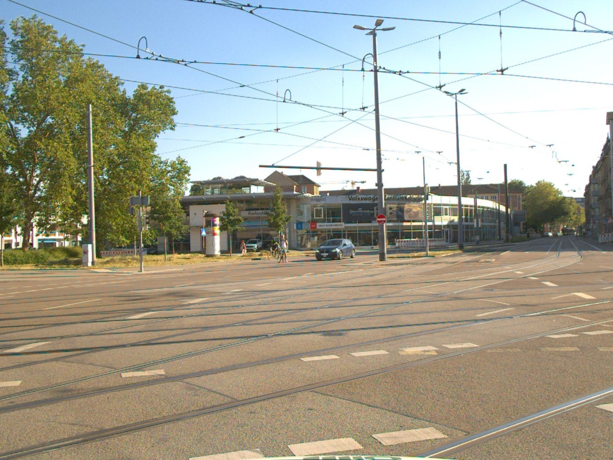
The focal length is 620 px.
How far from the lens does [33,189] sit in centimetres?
5047

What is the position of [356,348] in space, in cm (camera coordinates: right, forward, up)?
(71, 871, -159)

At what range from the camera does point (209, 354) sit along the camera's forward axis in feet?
27.9

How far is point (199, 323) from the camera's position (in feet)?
38.4

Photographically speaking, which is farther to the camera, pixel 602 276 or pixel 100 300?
pixel 602 276

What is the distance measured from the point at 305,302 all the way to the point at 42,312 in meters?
6.25

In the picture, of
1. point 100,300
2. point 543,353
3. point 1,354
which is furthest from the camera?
point 100,300

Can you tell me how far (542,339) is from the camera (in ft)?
28.8

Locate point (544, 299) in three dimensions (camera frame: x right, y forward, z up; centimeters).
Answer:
(538, 1387, -150)

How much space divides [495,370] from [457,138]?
53.6 metres

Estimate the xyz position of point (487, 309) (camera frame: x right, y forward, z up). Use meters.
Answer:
(3.68, 12.47, -1.53)

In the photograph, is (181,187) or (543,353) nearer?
(543,353)

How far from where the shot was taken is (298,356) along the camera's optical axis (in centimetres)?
813

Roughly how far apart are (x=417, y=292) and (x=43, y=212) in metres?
49.0

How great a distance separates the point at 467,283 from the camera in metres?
19.3

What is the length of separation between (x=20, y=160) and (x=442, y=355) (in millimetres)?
48544

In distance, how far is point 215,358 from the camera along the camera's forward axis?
8.15 meters

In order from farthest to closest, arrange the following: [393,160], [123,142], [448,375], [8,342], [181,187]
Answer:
[181,187] → [123,142] → [393,160] → [8,342] → [448,375]

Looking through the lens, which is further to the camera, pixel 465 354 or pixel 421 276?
pixel 421 276

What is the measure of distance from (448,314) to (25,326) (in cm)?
820

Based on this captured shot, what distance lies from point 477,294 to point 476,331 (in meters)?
6.13

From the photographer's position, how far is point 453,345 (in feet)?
28.1

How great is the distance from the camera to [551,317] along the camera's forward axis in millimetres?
11018
